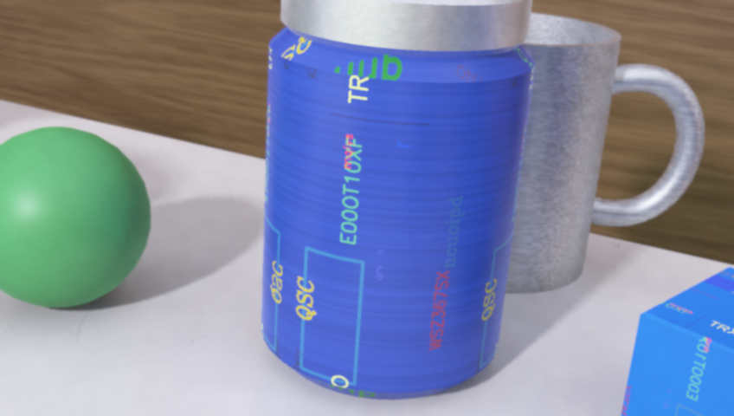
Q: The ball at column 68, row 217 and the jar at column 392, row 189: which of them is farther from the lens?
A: Looks like the ball.
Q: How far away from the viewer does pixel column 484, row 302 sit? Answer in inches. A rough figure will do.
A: Its depth is about 10 inches.
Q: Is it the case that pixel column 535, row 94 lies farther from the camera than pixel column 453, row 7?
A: Yep
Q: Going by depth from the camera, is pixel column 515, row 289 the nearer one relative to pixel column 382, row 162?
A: Nope
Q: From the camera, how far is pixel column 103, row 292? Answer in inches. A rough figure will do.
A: About 12 inches.
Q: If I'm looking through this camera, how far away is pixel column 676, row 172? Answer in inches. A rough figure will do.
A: I'd say 14 inches.
